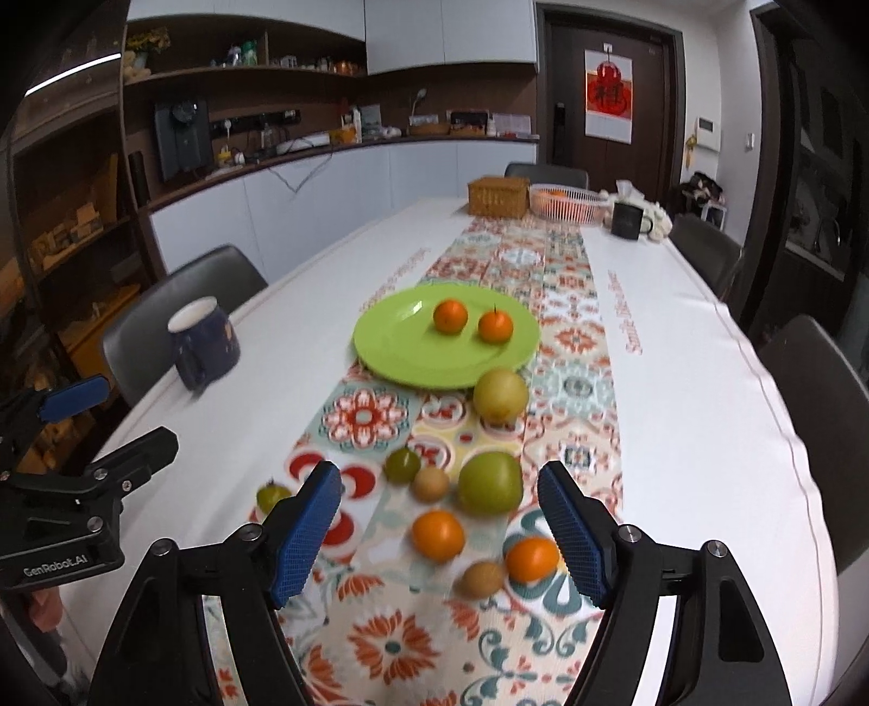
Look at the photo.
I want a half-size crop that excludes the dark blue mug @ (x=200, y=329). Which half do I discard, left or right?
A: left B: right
A
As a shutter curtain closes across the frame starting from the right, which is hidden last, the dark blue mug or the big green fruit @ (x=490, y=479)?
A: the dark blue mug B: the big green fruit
A
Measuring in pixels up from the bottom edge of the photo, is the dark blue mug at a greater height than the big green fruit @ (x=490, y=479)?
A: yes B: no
A
